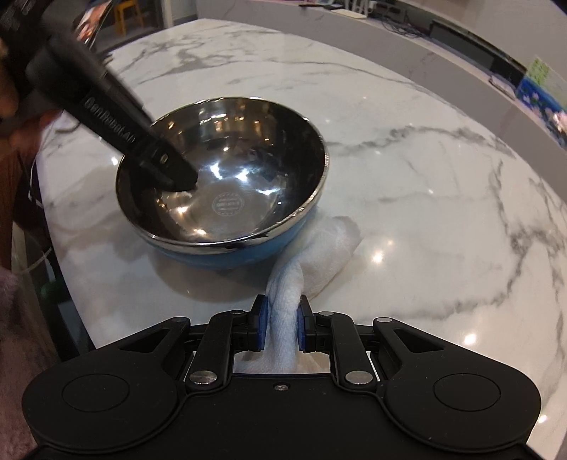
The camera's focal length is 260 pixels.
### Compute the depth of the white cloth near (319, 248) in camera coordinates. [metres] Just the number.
0.147

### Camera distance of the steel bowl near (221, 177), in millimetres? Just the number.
180

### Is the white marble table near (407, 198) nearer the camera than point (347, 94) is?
yes

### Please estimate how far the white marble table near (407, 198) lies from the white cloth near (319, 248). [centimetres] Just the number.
13.7

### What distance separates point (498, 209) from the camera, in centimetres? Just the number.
23.5

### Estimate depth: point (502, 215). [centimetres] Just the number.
23.1

